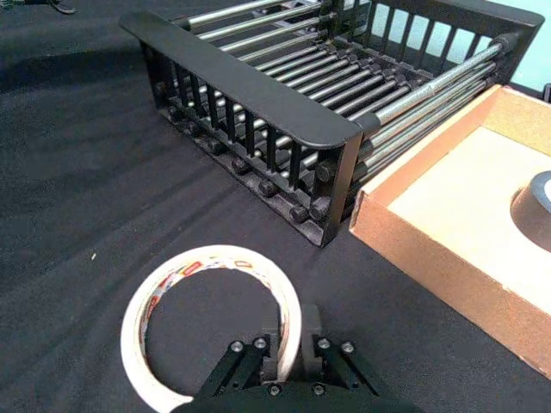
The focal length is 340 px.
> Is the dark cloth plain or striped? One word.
Plain
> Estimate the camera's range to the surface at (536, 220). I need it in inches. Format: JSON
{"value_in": 8.6}
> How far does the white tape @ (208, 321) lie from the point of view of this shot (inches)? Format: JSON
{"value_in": 7.4}
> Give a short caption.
A robot gripper reaches for a roll of tape near a black rack and an open box.
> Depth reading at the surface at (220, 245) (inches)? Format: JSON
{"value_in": 8.3}
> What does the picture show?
A black gripper is at a pale roll of tape on a dark cloth, with a rack of metal bars and black ends behind it and an open cardboard box holding a grey roll to the right.
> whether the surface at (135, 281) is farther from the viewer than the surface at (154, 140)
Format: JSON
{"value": false}
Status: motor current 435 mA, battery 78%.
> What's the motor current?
The motor current is 435 mA.
